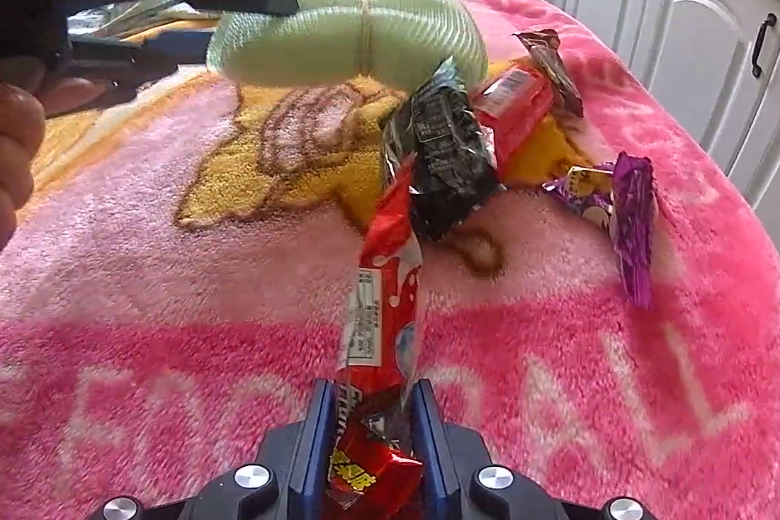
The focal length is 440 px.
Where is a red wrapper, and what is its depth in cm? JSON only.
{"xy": [374, 476], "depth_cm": 9.9}
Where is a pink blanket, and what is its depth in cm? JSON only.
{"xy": [161, 309], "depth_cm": 14.7}
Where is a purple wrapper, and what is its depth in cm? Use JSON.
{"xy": [614, 198], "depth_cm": 13.9}
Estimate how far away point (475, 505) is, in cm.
7.4
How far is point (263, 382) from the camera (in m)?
0.129
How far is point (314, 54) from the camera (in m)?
0.171
